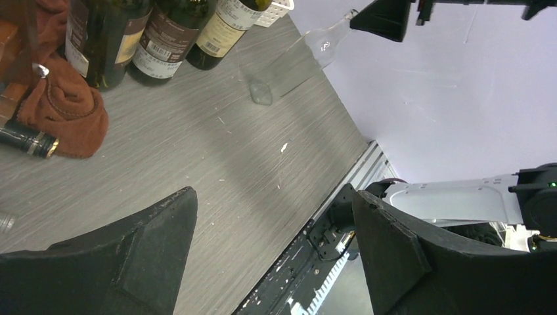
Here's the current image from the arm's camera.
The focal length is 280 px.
The dark bottle near (180, 16) stays put; if you carried the brown cloth near (62, 111) there, would you move it right or left across the image?
Options: right | left
right
Judging by the camera view, is the wine bottle near (107, 22) within 50 centimetres of the gripper's fingertips, straight-line?
Options: No | Yes
Yes
Looking from the dark bottle near (180, 16) in the image, is the brown cloth near (62, 111) up or down?
Options: up | down
down
If the gripper moves 20 centimetres straight forward, do its fingertips undershoot the position level with the dark bottle near (180, 16)?
Options: Yes | No
Yes
